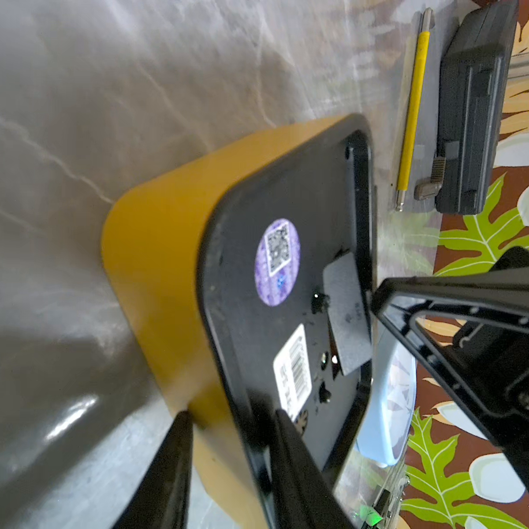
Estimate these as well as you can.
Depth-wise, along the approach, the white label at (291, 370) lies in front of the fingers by one centimetre.
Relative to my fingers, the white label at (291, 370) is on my right.
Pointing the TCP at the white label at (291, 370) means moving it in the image up.
